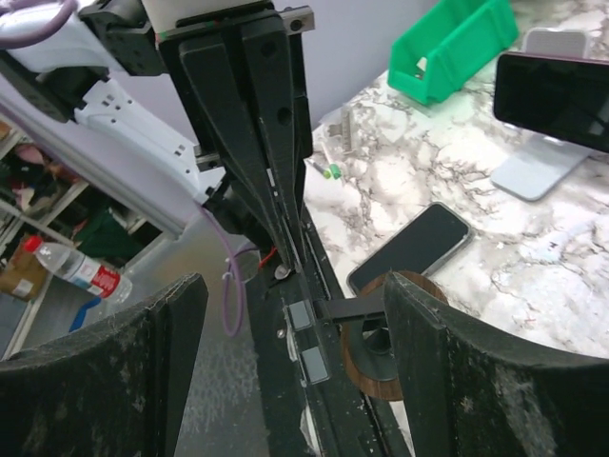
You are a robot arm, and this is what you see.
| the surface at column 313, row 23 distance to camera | 19 centimetres |
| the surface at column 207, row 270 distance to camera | 71 centimetres |
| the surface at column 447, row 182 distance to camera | 47 centimetres |
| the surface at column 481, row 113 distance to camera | 50 centimetres |
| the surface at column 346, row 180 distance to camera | 61 centimetres |
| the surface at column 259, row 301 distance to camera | 56 centimetres |
